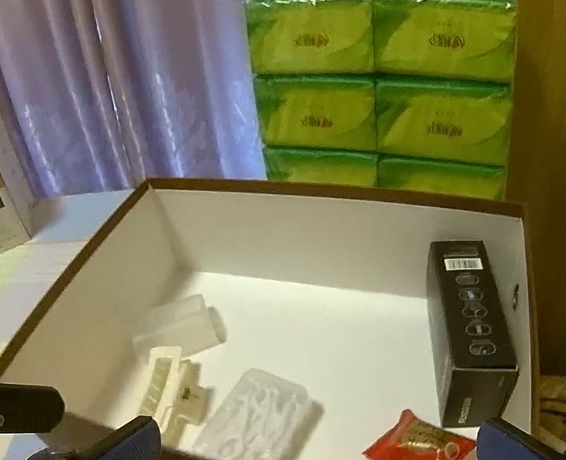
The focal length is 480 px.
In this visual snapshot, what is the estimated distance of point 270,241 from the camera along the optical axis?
17.57 inches

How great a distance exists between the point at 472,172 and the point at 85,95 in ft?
4.320

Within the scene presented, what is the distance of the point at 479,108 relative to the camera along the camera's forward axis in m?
0.419

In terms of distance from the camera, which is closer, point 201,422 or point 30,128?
point 201,422

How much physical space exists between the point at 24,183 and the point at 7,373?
1.485 feet

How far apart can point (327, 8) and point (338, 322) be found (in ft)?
0.963

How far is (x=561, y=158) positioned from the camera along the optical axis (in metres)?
0.554

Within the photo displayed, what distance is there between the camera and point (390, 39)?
1.381ft

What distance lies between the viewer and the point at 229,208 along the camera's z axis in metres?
0.438

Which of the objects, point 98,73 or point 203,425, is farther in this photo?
point 98,73

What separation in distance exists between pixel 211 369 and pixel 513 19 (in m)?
0.405

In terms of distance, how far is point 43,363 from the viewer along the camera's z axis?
0.325m

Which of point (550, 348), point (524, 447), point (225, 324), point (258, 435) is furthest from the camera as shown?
point (550, 348)

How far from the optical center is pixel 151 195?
0.457m

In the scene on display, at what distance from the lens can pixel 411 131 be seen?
0.460m

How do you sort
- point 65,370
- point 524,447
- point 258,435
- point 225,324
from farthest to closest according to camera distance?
point 225,324 → point 65,370 → point 258,435 → point 524,447

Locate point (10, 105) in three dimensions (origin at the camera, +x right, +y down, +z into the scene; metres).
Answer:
(-0.937, -0.461, 1.456)

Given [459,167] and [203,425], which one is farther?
[459,167]

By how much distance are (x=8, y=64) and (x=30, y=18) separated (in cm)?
18.7

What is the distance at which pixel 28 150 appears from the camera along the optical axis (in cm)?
155.8

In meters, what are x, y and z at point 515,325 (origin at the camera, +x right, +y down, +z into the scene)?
(0.163, 0.063, 0.307)

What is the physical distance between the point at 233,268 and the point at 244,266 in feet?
0.042

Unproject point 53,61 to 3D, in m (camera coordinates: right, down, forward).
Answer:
(-0.732, -0.561, 1.371)
